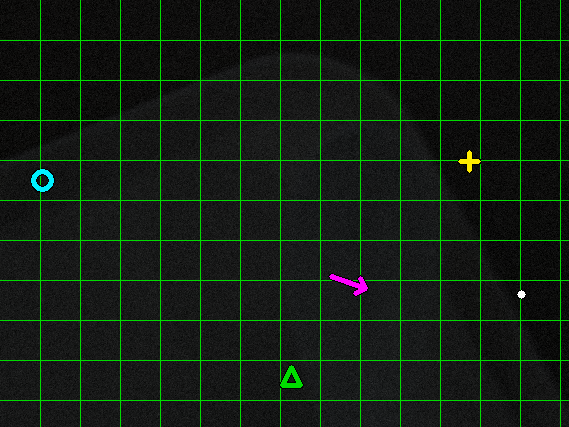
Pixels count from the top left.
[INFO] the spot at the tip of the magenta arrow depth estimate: 18.4 centimeters
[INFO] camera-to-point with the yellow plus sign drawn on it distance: 20.3 centimeters
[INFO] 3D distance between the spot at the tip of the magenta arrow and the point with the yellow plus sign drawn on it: 5.0 centimeters
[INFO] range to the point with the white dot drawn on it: 19.4 centimeters
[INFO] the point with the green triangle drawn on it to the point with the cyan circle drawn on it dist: 8.2 centimeters
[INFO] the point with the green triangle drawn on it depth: 18.5 centimeters
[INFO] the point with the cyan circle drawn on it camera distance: 19.2 centimeters
